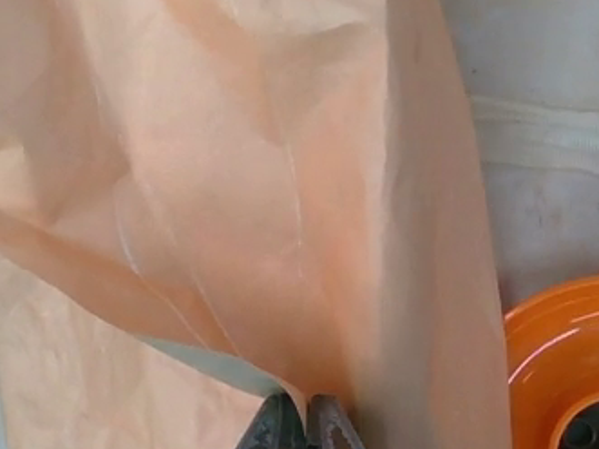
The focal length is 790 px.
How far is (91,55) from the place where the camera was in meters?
0.15

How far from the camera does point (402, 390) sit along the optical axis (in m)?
0.14

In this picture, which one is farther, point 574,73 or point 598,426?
point 574,73

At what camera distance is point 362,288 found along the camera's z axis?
0.453 ft

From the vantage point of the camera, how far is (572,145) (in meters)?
0.23

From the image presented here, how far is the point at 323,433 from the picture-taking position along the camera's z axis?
0.12 metres

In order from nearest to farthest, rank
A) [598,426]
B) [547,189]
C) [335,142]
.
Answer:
[335,142], [598,426], [547,189]

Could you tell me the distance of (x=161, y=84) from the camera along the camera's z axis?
0.15m

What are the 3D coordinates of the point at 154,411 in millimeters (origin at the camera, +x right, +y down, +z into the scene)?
(-43, 56, 230)

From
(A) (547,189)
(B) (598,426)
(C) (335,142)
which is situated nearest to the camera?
(C) (335,142)

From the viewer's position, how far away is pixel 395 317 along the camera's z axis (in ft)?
0.45

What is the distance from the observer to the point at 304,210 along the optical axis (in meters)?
0.14

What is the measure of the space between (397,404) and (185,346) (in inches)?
1.68

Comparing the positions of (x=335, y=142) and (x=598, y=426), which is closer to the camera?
(x=335, y=142)

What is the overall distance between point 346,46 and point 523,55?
0.406ft

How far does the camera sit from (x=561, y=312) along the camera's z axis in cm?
19.8

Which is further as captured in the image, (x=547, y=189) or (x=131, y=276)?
(x=547, y=189)

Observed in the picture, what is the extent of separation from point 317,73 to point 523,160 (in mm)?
118

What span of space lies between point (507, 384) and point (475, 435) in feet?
0.07

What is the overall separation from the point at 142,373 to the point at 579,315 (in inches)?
4.99

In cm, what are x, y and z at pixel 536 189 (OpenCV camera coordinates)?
(7.1, -1.0, 23.4)

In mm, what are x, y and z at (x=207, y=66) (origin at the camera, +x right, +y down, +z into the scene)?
(-16, -28, 143)

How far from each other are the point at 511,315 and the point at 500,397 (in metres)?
0.03
